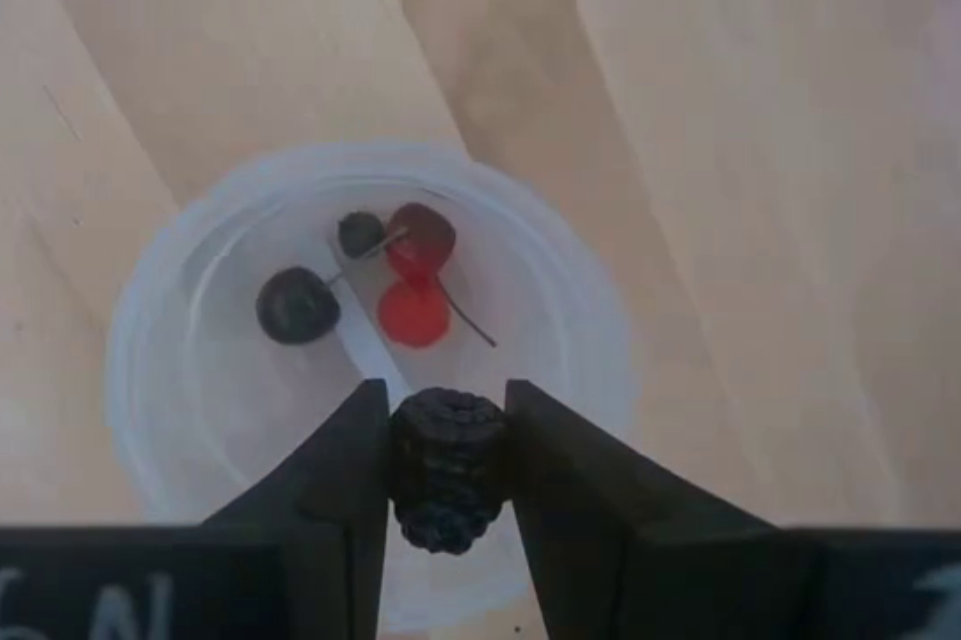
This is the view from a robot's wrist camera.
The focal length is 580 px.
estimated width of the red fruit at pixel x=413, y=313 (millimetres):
24
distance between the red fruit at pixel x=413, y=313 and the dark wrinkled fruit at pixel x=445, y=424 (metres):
0.103
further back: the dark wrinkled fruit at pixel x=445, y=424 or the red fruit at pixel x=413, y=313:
red fruit
